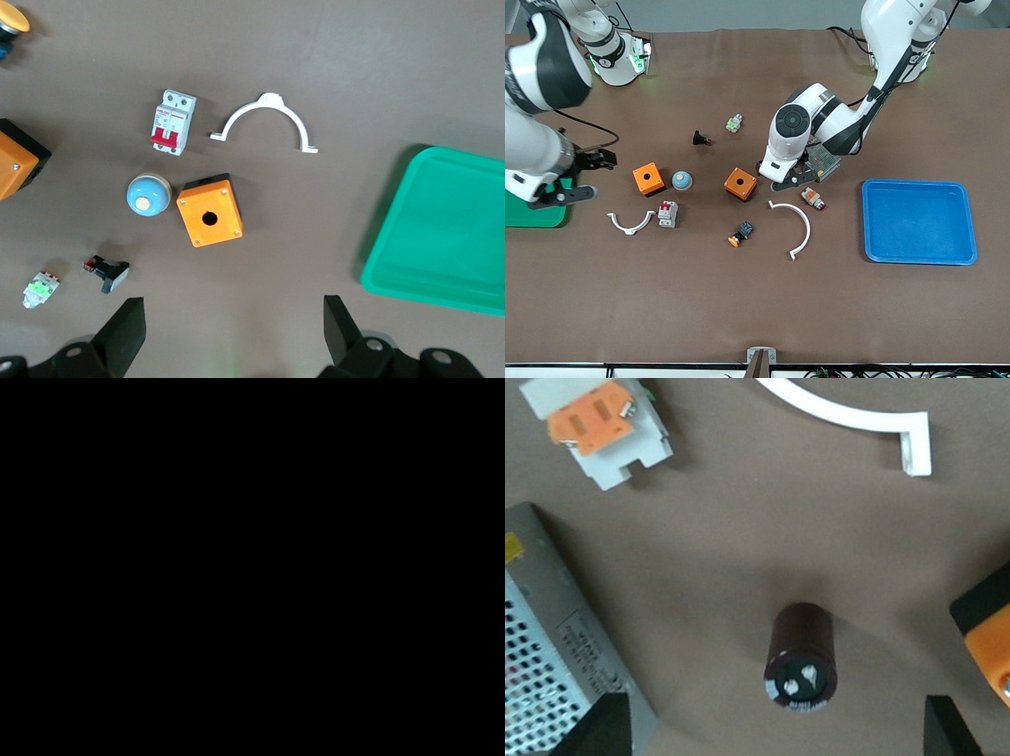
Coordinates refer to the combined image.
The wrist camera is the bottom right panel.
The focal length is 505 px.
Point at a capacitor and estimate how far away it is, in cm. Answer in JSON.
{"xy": [801, 657], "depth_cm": 19.9}
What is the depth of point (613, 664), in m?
0.243
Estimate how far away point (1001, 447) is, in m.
0.222
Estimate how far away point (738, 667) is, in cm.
25.4
